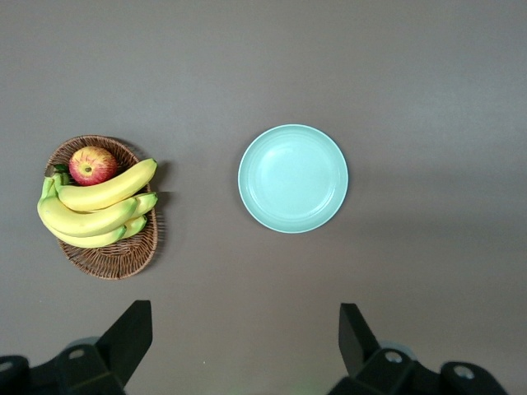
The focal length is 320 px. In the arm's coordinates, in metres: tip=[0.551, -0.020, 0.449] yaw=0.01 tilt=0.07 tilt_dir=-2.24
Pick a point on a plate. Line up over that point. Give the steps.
Plate: at (292, 179)
Where the gripper would land: (271, 199)
Offset right in the image ≈ 0.039 m
Offset up in the image ≈ 0.038 m
Image right, in the arm's axes = (cos(yaw), sin(yaw)) = (cos(0.01), sin(0.01)) = (1.000, 0.010)
Image up, in the arm's axes = (-sin(yaw), cos(yaw)) = (-0.010, 1.000)
Move = offset right * image right + offset up * image up = 0.039 * (1.000, 0.010) + 0.038 * (-0.010, 1.000) = (0.039, 0.038) m
Goal = tip + move = (0.551, -0.020) + (0.039, 0.038) = (0.590, 0.018) m
Length of the move = sqrt(0.039^2 + 0.038^2) = 0.054 m
Lined up before moving (within 0.02 m)? 0.054 >= 0.02, so no
